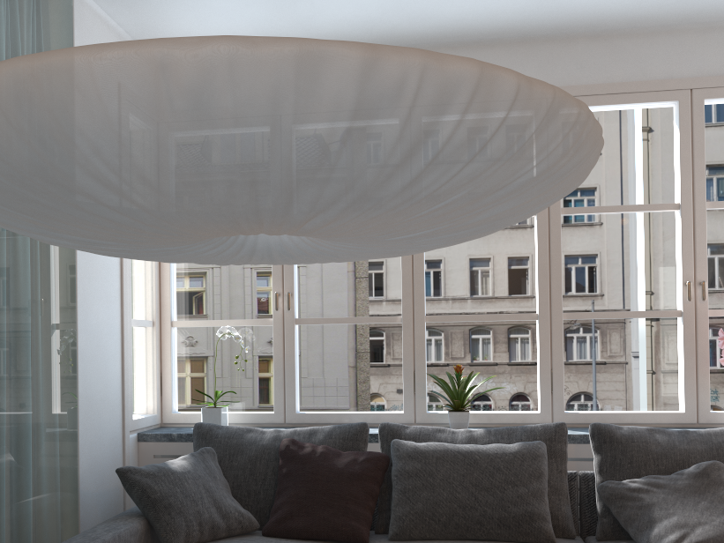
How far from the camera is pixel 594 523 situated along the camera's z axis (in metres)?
3.30

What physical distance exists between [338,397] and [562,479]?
57.4 m

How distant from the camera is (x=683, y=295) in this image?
391cm

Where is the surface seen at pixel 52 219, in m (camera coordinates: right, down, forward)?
(-0.59, -0.10, 1.48)

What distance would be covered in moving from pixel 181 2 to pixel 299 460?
6.93 ft

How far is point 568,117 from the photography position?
4.47 ft

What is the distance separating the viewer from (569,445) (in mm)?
3600

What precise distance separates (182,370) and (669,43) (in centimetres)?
6170

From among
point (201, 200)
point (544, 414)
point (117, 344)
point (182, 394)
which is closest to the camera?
point (201, 200)

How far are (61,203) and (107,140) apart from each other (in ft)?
0.89

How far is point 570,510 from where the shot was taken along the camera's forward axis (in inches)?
127

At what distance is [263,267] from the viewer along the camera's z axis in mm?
62747

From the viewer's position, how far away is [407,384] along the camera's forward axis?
13.2ft

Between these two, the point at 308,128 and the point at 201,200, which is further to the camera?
the point at 201,200

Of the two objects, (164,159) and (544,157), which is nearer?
(164,159)

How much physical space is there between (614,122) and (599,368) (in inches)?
671

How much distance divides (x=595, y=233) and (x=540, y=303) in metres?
54.1

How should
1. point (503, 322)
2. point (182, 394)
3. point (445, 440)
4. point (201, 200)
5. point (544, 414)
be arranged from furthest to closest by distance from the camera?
point (182, 394), point (503, 322), point (544, 414), point (445, 440), point (201, 200)

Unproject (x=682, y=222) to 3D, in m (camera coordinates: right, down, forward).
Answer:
(1.58, -0.23, 3.95)

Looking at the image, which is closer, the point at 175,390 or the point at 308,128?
the point at 308,128

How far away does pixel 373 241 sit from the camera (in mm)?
1672

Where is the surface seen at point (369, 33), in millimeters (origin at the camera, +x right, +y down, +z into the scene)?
(36, -1178, 4019)

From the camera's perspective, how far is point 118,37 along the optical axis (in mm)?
3868
